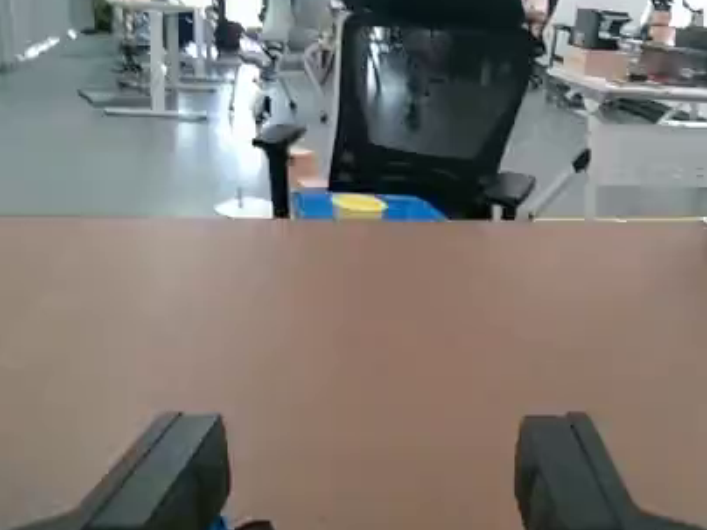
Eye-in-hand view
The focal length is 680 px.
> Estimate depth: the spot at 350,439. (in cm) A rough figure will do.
~49 cm
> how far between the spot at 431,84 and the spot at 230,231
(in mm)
~1018 mm
